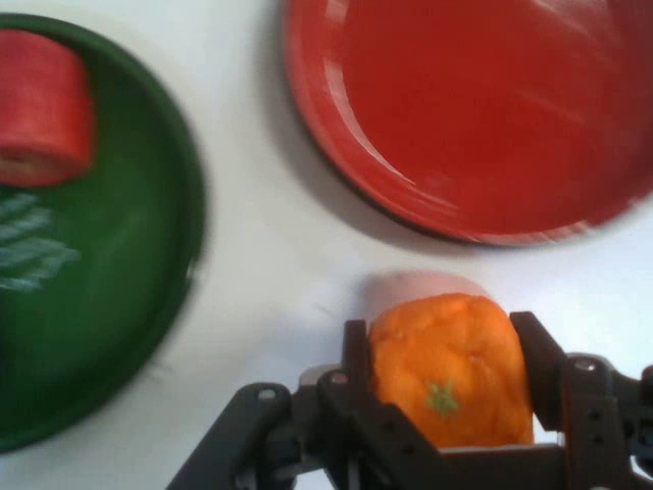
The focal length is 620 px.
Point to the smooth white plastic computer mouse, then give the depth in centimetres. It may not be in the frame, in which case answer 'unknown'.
unknown
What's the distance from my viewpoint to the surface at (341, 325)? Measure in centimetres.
33.4 cm
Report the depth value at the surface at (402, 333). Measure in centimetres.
16.5 cm
